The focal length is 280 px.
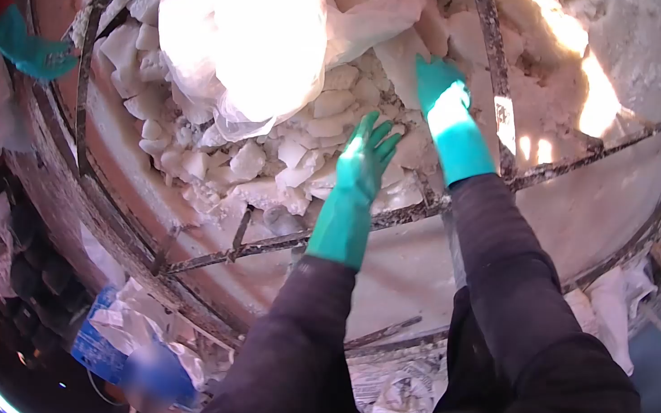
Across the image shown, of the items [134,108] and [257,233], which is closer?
[134,108]

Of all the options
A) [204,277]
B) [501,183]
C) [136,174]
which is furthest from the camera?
[204,277]

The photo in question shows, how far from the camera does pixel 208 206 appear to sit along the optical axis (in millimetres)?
842

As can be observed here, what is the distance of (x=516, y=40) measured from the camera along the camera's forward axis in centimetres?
47.3

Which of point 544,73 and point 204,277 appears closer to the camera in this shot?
point 544,73

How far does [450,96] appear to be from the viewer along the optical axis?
378 mm

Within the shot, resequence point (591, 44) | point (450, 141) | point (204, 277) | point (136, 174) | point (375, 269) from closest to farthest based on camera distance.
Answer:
point (450, 141) < point (591, 44) < point (136, 174) < point (375, 269) < point (204, 277)

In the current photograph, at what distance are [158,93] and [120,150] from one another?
0.25 metres

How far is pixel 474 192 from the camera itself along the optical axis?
0.33 meters

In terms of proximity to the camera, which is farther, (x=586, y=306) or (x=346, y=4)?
(x=586, y=306)

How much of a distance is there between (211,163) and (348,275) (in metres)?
0.57

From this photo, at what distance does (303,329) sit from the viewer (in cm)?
31.1

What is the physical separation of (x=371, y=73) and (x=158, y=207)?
0.85 meters

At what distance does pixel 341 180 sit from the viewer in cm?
44.4

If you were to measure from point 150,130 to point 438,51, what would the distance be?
0.83 m

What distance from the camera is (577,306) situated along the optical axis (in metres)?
0.86

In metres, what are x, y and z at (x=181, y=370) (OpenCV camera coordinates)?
(-1.015, 1.098, 1.409)

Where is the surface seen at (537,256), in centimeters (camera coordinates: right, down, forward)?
(23.9, 6.5, 25.7)

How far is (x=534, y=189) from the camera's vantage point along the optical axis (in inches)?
28.90

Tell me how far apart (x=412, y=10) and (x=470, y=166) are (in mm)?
320

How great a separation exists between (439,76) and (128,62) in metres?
0.78

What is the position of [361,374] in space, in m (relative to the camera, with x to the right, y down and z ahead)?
(0.148, 0.962, 1.367)

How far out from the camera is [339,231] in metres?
0.41
